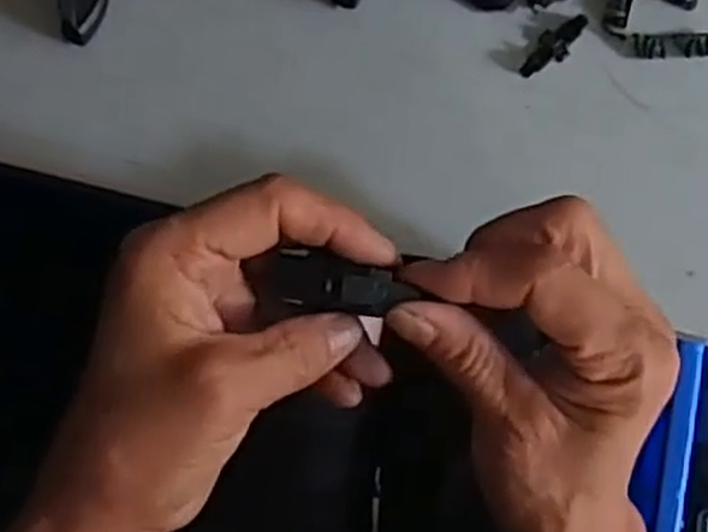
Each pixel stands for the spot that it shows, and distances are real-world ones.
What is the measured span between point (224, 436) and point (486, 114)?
0.599 ft

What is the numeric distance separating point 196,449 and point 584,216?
137mm

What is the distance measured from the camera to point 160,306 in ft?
0.876

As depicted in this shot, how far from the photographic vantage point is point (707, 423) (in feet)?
2.970

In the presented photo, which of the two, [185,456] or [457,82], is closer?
[185,456]

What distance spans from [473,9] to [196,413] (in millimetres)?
215

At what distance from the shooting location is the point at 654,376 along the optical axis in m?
0.264

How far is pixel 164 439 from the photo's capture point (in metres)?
0.258

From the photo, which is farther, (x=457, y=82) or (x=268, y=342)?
(x=457, y=82)

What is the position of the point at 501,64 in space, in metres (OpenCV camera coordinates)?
(0.062, -0.085, 0.378)

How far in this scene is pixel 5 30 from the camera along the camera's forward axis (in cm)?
38.9

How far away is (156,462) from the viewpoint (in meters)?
0.258

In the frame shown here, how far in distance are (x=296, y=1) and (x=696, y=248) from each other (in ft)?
0.640

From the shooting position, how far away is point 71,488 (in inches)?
10.45

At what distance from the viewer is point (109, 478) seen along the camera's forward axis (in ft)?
0.856

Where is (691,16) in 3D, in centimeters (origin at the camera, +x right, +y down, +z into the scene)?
(14.3, -10.6, 37.6)

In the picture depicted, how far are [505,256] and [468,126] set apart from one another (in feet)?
0.377

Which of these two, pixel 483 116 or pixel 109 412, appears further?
pixel 483 116

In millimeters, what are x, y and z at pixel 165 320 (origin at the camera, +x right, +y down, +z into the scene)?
(-54, 16, 267)

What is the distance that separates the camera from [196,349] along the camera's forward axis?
0.263 metres
